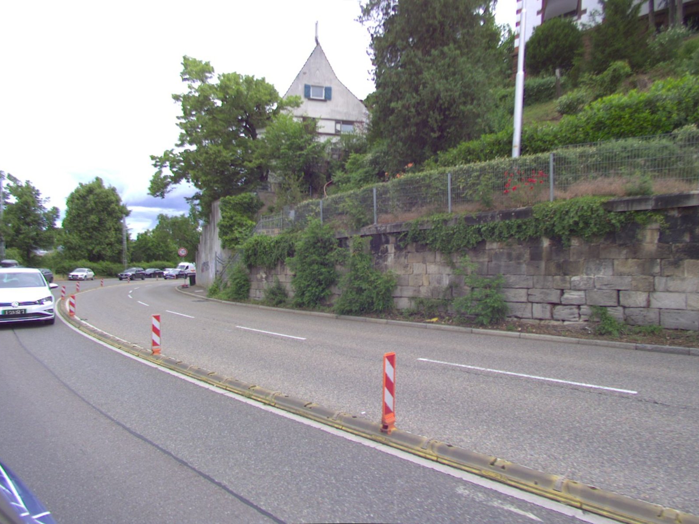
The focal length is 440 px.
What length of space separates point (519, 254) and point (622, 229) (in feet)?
6.77

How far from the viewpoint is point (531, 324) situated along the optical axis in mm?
9542

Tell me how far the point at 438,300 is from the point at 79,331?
9262 millimetres

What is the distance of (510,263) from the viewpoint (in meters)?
9.92

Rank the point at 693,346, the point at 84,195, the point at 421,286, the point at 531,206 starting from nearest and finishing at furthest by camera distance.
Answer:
the point at 693,346
the point at 531,206
the point at 421,286
the point at 84,195

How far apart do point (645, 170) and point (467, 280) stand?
13.7 ft

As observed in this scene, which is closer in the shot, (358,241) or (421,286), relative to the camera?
(421,286)

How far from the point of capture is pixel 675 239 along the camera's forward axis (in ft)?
25.6

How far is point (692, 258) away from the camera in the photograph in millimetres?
7613

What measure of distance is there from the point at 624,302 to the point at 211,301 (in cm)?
1836

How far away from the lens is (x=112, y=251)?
2536 inches

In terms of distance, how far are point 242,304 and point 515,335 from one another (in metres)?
12.6

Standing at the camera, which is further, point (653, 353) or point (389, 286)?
point (389, 286)

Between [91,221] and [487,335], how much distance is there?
66897mm

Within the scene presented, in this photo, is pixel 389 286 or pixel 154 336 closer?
pixel 154 336

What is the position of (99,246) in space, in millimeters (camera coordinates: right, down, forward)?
(-36584, -2170, 63901)

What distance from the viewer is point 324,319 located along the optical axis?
13568 millimetres

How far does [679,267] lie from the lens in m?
7.74

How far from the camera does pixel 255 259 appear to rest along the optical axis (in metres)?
17.9

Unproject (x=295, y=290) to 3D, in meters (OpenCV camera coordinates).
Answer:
(-1.83, 0.95, 14.88)

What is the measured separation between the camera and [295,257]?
51.8 ft

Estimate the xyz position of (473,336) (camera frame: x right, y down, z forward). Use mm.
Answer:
(2773, 1634, 9763)

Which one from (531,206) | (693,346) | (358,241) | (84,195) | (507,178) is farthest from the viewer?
(84,195)
